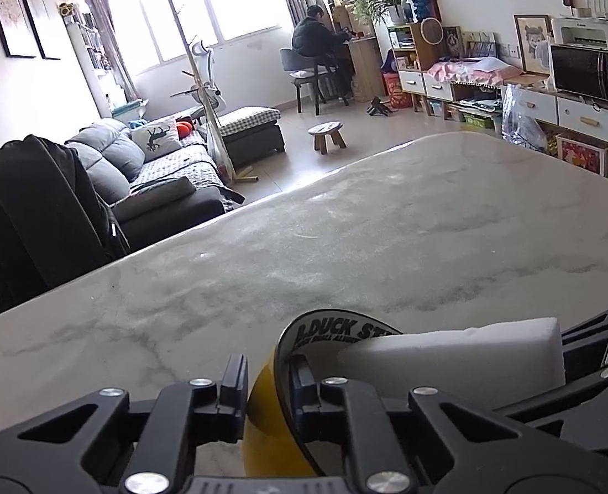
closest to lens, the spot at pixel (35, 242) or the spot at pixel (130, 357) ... The spot at pixel (130, 357)
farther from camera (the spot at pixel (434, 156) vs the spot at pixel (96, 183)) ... The spot at pixel (96, 183)
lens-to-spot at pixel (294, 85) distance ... 4.6 m
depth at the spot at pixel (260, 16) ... 4.4 m
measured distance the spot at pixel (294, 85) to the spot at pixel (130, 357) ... 4.7 m
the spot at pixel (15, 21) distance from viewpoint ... 1.8 m
